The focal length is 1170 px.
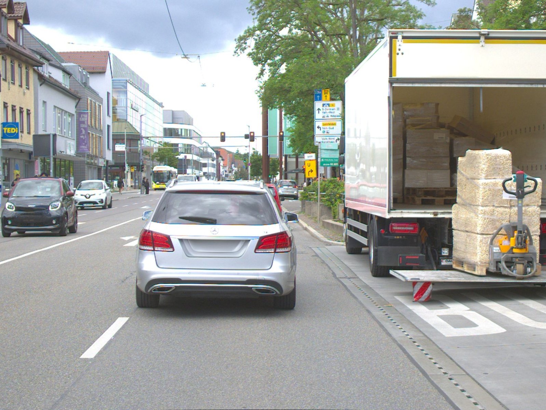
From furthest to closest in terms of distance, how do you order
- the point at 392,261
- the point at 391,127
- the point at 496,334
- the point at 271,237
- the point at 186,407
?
the point at 392,261 → the point at 391,127 → the point at 271,237 → the point at 496,334 → the point at 186,407

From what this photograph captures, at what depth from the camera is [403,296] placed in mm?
14994

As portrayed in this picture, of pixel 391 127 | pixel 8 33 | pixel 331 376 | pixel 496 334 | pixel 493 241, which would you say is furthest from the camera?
pixel 8 33

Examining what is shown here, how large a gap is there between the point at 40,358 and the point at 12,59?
188 feet

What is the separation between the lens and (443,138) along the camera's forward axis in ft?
67.5

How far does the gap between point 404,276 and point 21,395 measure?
26.0 ft

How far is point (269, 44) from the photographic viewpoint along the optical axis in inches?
2639

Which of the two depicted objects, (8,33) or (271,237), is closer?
(271,237)

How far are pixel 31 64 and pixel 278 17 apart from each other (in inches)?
615

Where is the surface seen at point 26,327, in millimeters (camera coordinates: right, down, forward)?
(-2485, 1229, 11751)

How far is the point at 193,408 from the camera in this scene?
785 centimetres

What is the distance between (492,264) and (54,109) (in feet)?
214

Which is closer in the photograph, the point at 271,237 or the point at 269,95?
the point at 271,237

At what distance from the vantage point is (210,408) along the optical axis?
7.86 m

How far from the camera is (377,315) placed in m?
13.5

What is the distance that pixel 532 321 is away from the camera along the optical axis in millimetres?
12320

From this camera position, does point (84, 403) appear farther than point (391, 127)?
No

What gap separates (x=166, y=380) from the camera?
8806 millimetres

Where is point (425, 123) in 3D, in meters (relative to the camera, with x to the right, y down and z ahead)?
(2.77, -1.46, 21.25)

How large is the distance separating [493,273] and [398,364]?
4.96m

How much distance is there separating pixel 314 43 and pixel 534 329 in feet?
179

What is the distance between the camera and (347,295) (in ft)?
51.1

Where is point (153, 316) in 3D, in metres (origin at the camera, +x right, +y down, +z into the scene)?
(-1.32, 1.22, 12.92)
